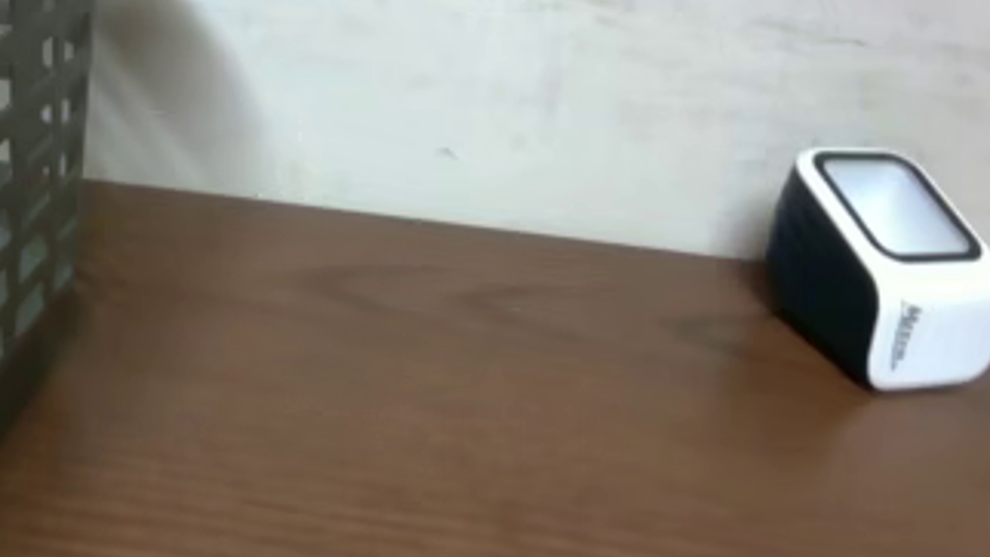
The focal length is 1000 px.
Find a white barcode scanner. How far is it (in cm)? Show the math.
Location: (890, 266)
Edges: (819, 348), (945, 200)
Size in pixels = √((945 − 819)² + (348 − 200)²) = 194 px
Real size ≈ 10.2 cm
Depth = focal length × real size / size in pixels = 1000 × 10.2 / 194 = 52.6 cm
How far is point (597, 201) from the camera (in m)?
0.615
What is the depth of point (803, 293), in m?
0.540
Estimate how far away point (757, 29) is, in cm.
56.0
